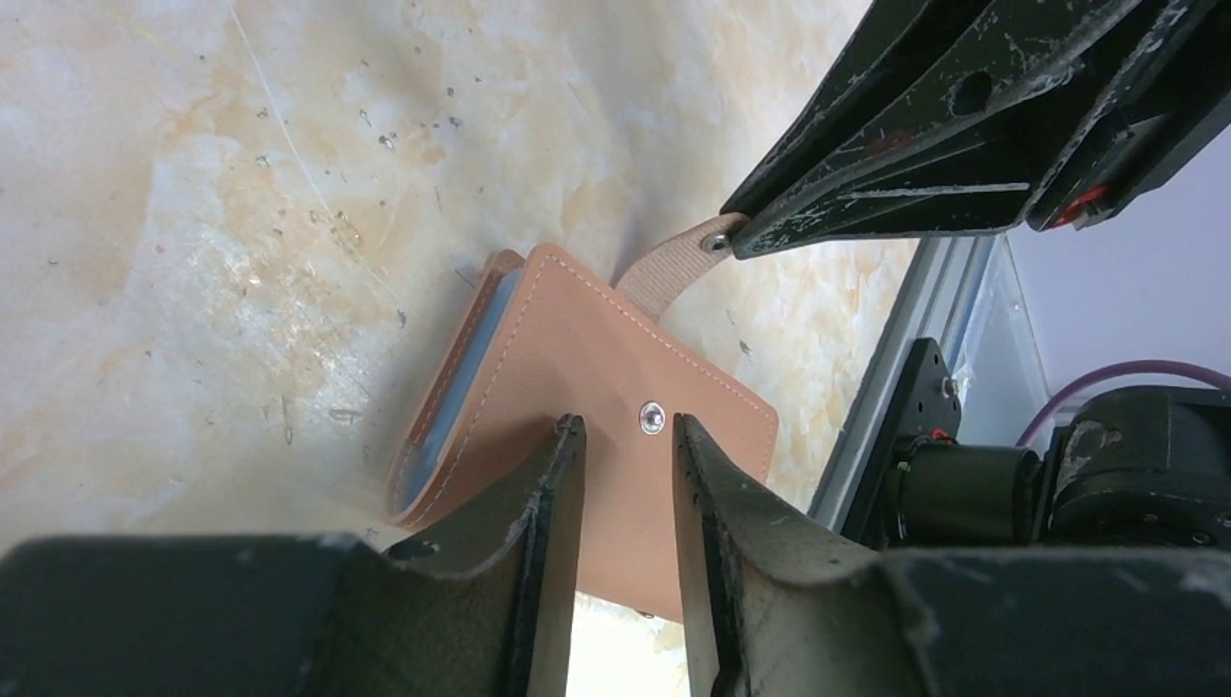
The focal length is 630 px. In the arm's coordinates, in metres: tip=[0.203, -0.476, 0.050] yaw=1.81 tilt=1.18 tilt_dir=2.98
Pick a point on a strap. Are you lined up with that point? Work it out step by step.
Strap: at (681, 260)
Spot straight below the gripper: (533, 432)
Offset right in the picture: about 0.044 m
Offset up in the picture: about 0.054 m
Picture right, in the arm's axes = (cos(yaw), sin(yaw)) = (cos(1.81), sin(1.81)) = (-0.237, 0.972)
Picture up, in the arm's axes = (-sin(yaw), cos(yaw)) = (-0.972, -0.237)
Move = offset right * picture right + offset up * picture up = 0.044 * (-0.237, 0.972) + 0.054 * (-0.972, -0.237) = (-0.063, 0.030) m
New position = tip + move = (0.203, -0.476) + (-0.063, 0.030) = (0.140, -0.446) m
Distance to move = sqrt((-0.063)^2 + 0.030^2) = 0.070 m
Lined up (within 0.02 m)? 0.070 >= 0.02, so no
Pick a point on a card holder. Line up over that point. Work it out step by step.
Card holder: at (558, 352)
Spot straight below the gripper: (533, 432)
Offset right in the picture: about -0.011 m (measured in the arm's xy plane; from this camera angle, the point appears right of the landing spot)
Offset up in the picture: about 0.018 m
Picture right, in the arm's axes = (cos(yaw), sin(yaw)) = (cos(1.81), sin(1.81)) = (-0.237, 0.972)
Picture up, in the arm's axes = (-sin(yaw), cos(yaw)) = (-0.972, -0.237)
Move = offset right * picture right + offset up * picture up = -0.011 * (-0.237, 0.972) + 0.018 * (-0.972, -0.237) = (-0.015, -0.015) m
New position = tip + move = (0.203, -0.476) + (-0.015, -0.015) = (0.188, -0.491) m
Distance to move = sqrt((-0.015)^2 + (-0.015)^2) = 0.021 m
Lined up before the move (within 0.02 m)? 0.021 >= 0.02, so no
